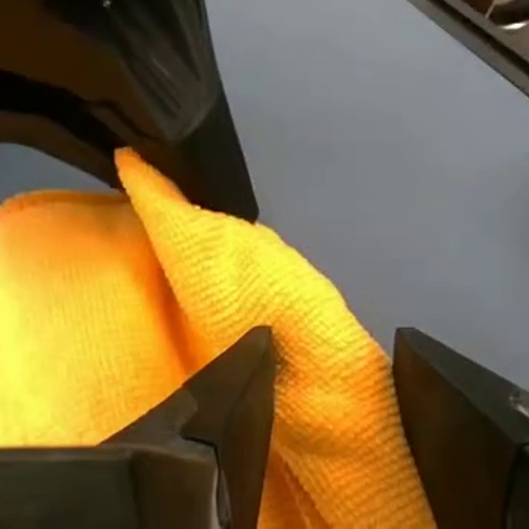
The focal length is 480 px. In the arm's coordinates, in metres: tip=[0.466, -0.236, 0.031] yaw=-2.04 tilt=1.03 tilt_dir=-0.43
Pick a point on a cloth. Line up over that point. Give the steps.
Cloth: pixel (321, 331)
Where the gripper would land: (333, 353)
Offset right in the image ≈ -0.002 m
Offset up in the image ≈ 0.002 m
Image right, in the arm's axes = (cos(yaw), sin(yaw)) = (cos(-2.04), sin(-2.04)) = (-0.452, -0.892)
Image up, in the arm's axes = (-sin(yaw), cos(yaw)) = (0.892, -0.452)
Move = offset right × image right + offset up × image up = -0.002 × (-0.452, -0.892) + 0.002 × (0.892, -0.452) = (0.003, 0.001) m
Target = tip + move = (0.466, -0.236) + (0.003, 0.001) = (0.469, -0.235) m
Length of the move = √(0.003² + 0.001²) = 0.003 m
Lined up to begin with (within 0.02 m)? 0.003 < 0.02, so yes
